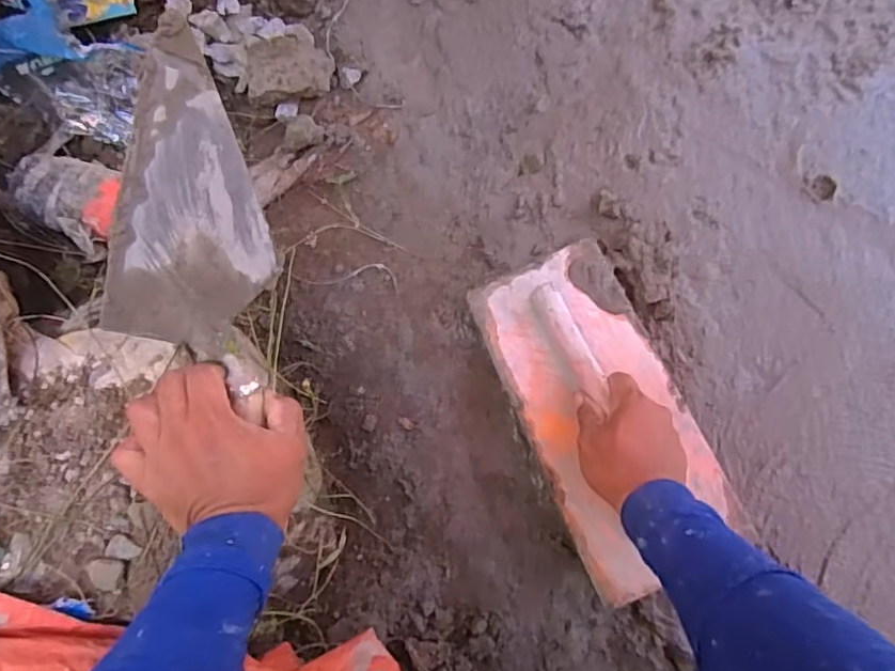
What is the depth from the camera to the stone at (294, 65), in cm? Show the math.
Edge pixels: (244, 70), (335, 70)
True size parallel to the image plane ≈ 10.4 cm
Apparent size = 335 - 244 = 91 px
Focal length ≈ 620 px
Depth = focal length * true size / apparent size = 620 * 10.4 / 91 = 70.9 cm
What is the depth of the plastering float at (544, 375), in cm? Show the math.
Edge pixels: (499, 278), (656, 593)
True size parallel to the image plane ≈ 34.6 cm
Apparent size = sqrt((656 - 499)^2 + (593 - 278)^2) = 352 px
Depth = focal length * true size / apparent size = 620 * 34.6 / 352 = 60.9 cm
